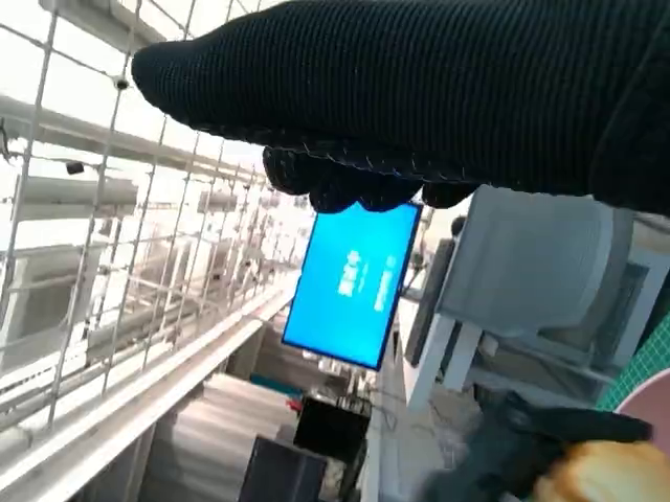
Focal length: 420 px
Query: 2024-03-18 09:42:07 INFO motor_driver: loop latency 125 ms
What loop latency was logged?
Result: 125 ms
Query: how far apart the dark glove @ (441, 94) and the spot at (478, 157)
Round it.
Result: 1 centimeter.
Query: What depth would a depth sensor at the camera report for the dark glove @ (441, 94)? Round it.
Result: 6 centimeters.
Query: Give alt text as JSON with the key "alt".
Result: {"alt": "A tilted view of a bright room with a wire grid, a lit blue screen and dark ribbed fabric close to the camera"}
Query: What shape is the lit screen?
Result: rectangular
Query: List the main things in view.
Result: dark ribbed fabric, lit screen, wire grid, grey chair
